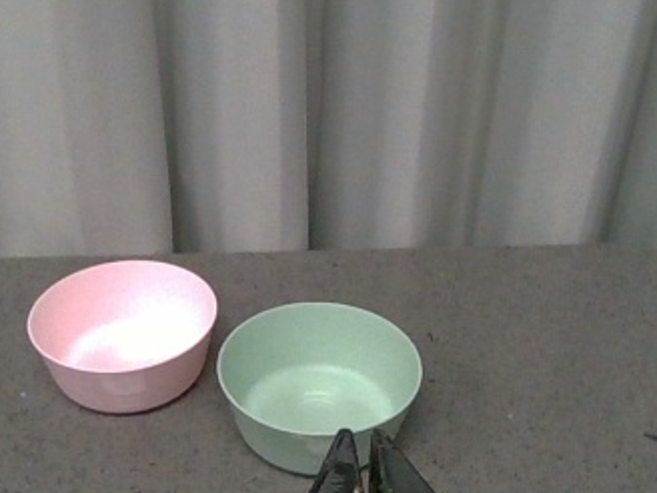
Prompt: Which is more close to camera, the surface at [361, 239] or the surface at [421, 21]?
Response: the surface at [421, 21]

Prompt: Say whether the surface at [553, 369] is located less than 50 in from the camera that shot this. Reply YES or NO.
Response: YES

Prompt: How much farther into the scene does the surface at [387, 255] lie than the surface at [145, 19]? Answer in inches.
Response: 4.2 in

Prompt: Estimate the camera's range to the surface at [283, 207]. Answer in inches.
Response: 25.6 in

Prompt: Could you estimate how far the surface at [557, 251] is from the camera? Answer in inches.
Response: 26.9 in

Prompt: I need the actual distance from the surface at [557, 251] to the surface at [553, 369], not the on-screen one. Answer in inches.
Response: 6.6 in

